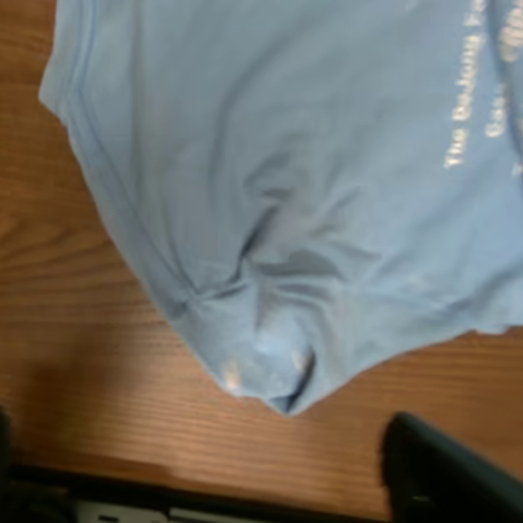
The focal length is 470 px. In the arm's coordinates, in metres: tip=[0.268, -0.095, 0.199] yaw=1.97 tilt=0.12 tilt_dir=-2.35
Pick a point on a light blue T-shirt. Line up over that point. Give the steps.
Light blue T-shirt: pixel (368, 161)
Spot straight below the gripper: (212, 204)
Gap right in the picture ≈ 0.090 m
Gap up in the picture ≈ 0.028 m
Picture right, in the arm's axes = (cos(yaw), sin(yaw)) = (cos(1.97), sin(1.97)) = (-0.389, 0.921)
Picture up, in the arm's axes = (-sin(yaw), cos(yaw)) = (-0.921, -0.389)
Move = gap right × picture right + gap up × picture up = 0.090 × (-0.389, 0.921) + 0.028 × (-0.921, -0.389) = (-0.061, 0.072) m
New position = tip + move = (0.268, -0.095) + (-0.061, 0.072) = (0.207, -0.023) m
Distance to move = √((-0.061)² + 0.072²) = 0.094 m
Already lined up (within 0.02 m)? 0.094 ≥ 0.02, so no
